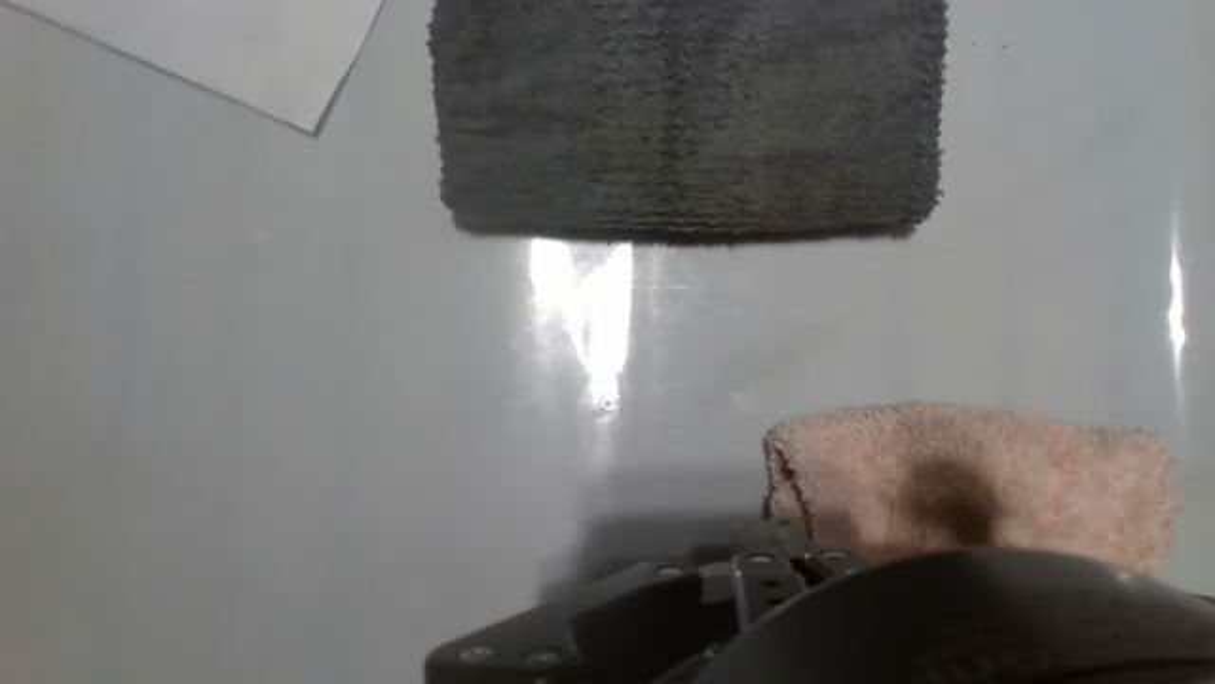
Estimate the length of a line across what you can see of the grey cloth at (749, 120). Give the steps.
True span: about 18.3 cm
Edges: (439, 120), (938, 120)
Apparent span = 938 - 439 = 499 px
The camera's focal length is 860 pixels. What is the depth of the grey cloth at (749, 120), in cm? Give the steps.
Distance = focal length * true span / apparent span = 860 * 18.3 / 499 = 31.5 cm
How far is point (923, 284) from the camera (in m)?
0.358
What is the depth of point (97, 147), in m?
0.355
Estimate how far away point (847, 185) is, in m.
0.322
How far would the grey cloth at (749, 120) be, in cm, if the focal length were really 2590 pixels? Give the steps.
Distance = focal length * true span / apparent span = 2590 * 18.3 / 499 = 95.0 cm
